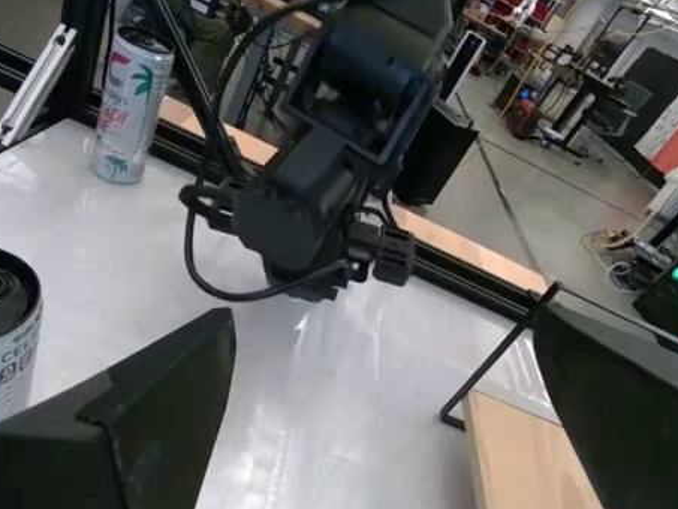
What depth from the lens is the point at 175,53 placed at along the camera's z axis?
53.3 centimetres

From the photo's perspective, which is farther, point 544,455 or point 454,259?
point 454,259

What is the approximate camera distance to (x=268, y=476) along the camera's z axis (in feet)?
1.153

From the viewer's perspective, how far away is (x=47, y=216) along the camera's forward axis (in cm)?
45.1

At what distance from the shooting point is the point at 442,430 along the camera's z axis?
1.523ft

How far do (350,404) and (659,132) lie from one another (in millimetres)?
5209

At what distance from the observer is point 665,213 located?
12.253 ft

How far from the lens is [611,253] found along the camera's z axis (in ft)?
12.223

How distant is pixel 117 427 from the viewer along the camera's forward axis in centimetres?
6.1

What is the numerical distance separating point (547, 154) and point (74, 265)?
16.815ft

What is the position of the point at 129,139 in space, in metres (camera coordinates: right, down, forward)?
(-0.220, -0.120, 0.504)

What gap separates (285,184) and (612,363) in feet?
0.738

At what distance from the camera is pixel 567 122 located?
4869mm

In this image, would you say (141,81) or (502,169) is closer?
(141,81)

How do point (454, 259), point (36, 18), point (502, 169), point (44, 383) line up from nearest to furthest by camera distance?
point (44, 383) → point (454, 259) → point (36, 18) → point (502, 169)

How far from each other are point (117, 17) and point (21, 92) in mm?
134

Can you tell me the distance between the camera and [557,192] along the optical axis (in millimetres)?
4425

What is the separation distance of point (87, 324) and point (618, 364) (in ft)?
1.286

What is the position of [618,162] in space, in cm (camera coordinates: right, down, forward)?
(280.9, -92.3, 485.3)

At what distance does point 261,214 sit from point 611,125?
533.2cm

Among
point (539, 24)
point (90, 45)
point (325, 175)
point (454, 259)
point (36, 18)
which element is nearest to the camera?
point (325, 175)

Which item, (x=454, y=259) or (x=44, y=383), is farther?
(x=454, y=259)

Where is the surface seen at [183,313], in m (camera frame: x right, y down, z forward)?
(-0.140, 0.053, 0.434)
